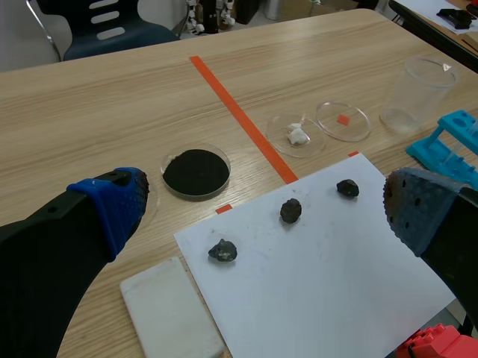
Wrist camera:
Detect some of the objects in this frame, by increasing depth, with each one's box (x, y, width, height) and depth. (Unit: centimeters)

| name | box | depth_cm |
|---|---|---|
| dark rock | [208, 239, 30, 23] | 30.3 |
| white paper sheet | [175, 155, 279, 203] | 32.3 |
| dark rock | [280, 198, 22, 26] | 34.1 |
| petri dish | [136, 172, 24, 61] | 34.9 |
| dark rock | [337, 179, 22, 19] | 37.5 |
| petri dish | [161, 143, 70, 58] | 37.9 |
| clear plastic cup | [381, 57, 77, 76] | 41.0 |
| white chunk | [288, 128, 20, 17] | 42.9 |
| blue test tube rack | [406, 110, 72, 80] | 43.4 |
| petri dish | [265, 114, 61, 44] | 44.8 |
| petri dish | [315, 101, 56, 41] | 47.9 |
| red plastic part | [337, 114, 13, 12] | 48.1 |
| dark blue chair | [26, 0, 153, 60] | 113.0 |

